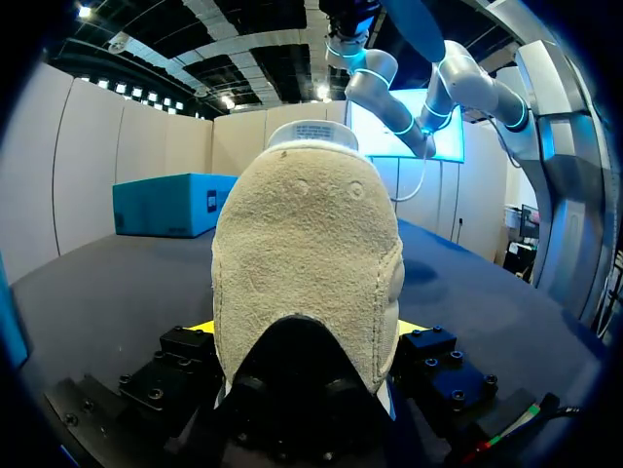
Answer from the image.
(1) dist pixel (x=186, y=289) to pixel (x=342, y=214) in mm?
Solution: 214 mm
(2) how far away is pixel (x=216, y=262) from pixel (x=239, y=303)
Report lengths in mm.
Solution: 16 mm
(3) Please determine how far apart pixel (x=270, y=274) and pixel (x=365, y=211) are. Report lengths in mm.
Solution: 36 mm
(4) How far off is pixel (x=270, y=274) from whoever took this picture in mm?
Solution: 60 mm
